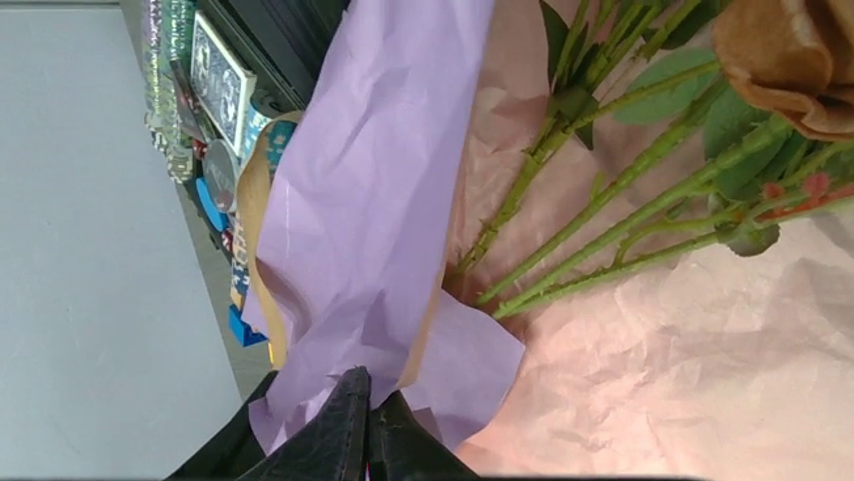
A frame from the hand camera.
Tapping the stem at (764,134) on its left edge sends it which way, away from the centre or toward the centre of the image?
A: toward the centre B: away from the centre

B

Which side border of the image, right or left, has less space between it and the stem at (764,134)?
A: right B: left

A

